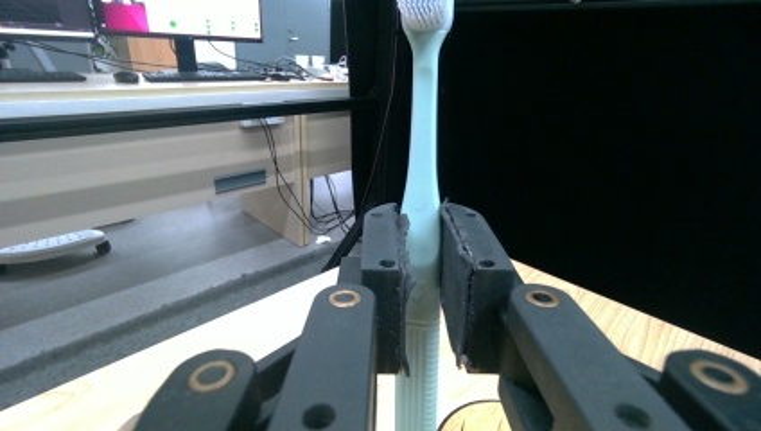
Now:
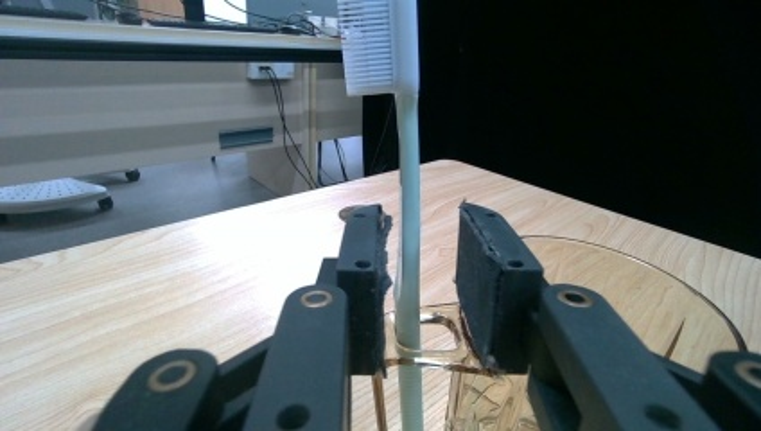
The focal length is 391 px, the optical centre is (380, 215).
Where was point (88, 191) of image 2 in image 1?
[86, 236]
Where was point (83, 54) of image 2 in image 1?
[89, 128]
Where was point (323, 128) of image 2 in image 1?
[314, 166]
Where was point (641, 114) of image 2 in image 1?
[609, 158]
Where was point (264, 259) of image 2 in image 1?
hidden
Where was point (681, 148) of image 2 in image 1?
[645, 190]
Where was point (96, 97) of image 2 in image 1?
[96, 156]
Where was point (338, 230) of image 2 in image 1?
hidden
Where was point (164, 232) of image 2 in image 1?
[189, 337]
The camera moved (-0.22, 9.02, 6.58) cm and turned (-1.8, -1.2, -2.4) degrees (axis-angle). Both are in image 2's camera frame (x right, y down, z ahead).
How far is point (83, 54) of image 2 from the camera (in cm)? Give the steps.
Match in image 1: (89, 128)
Lens distortion: small
Corrected for the turn = (89, 128) rotated by (1.8, 1.2, 2.4) degrees = (103, 105)
Shift in y = 105 − 54 = 51 px
Pixels from centre = 105 − 215 = -110 px
Depth = (focal length × move down − pixels from centre × move ahead) ÷ shift = (391 × 9.02 − (-110) × 6.58) ÷ 51 = (3526.82 − (-723.8)) ÷ 51 = 4250.62 ÷ 51 = 83.3 cm
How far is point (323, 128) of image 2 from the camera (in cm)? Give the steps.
Match in image 1: (314, 166)
Lens distortion: small
Corrected for the turn = (314, 166) rotated by (1.8, 1.2, 2.4) degrees = (324, 151)
Shift in y = 151 − 128 = 23 px
Pixels from centre = 151 − 215 = -64 px
Depth = (focal length × move down − pixels from centre × move ahead) ÷ shift = (391 × 9.02 − (-64) × 6.58) ÷ 23 = (3526.82 − (-421.12)) ÷ 23 = 3947.94 ÷ 23 = 171.6 cm
